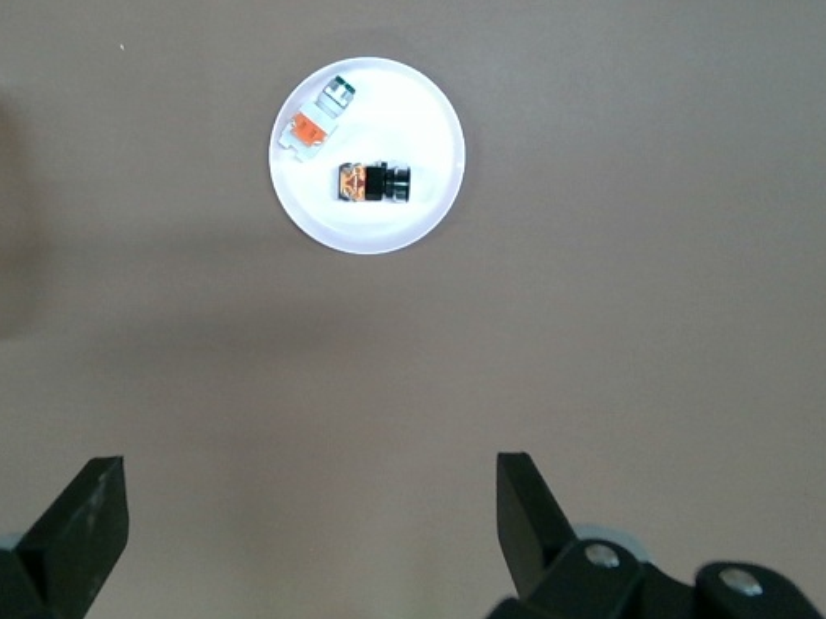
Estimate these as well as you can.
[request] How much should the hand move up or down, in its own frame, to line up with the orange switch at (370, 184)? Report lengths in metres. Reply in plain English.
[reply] For the arm to point straight at the orange switch at (370, 184), its up/down shift in the end effector's frame is 0.059 metres up.
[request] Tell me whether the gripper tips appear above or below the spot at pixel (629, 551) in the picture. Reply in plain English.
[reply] The gripper tips appear above the spot at pixel (629, 551) in the picture.
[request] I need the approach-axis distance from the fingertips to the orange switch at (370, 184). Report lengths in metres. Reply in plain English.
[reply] The along-axis distance from the fingertips to the orange switch at (370, 184) works out to 0.436 metres.
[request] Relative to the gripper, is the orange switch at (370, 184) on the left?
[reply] No
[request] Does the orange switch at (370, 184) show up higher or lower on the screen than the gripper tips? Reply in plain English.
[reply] In the photo, the orange switch at (370, 184) appears higher than the gripper tips.
